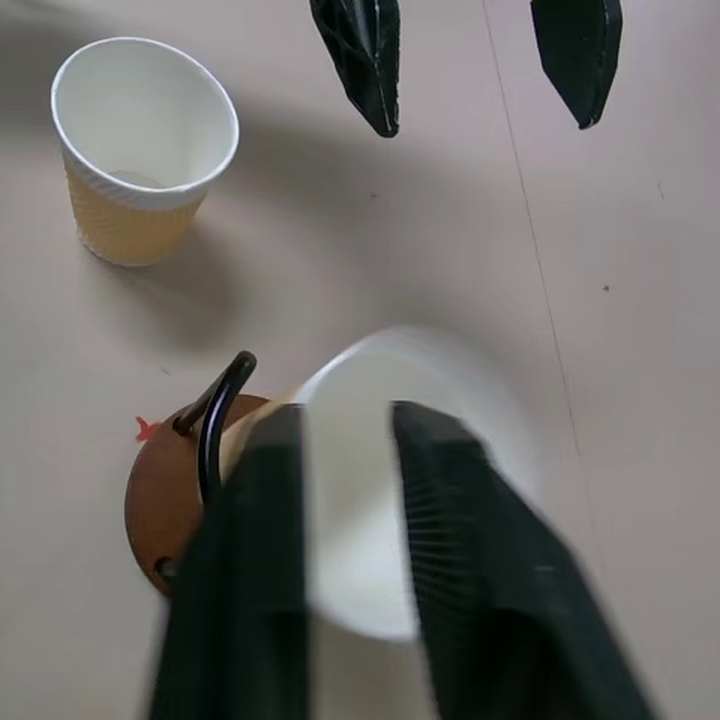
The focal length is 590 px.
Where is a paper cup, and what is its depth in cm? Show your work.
Position in the image: (144, 119)
Endpoints: (65, 165), (238, 128)
Span in the image = sqrt((238 - 65)**2 + (165 - 128)**2) = 177 px
Real span ~ 7.5 cm
Distance = focal length * real span / span in the image = 590 * 7.5 / 177 = 25.0 cm
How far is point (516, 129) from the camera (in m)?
0.464
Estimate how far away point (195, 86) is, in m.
0.262
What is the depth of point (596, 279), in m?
0.454
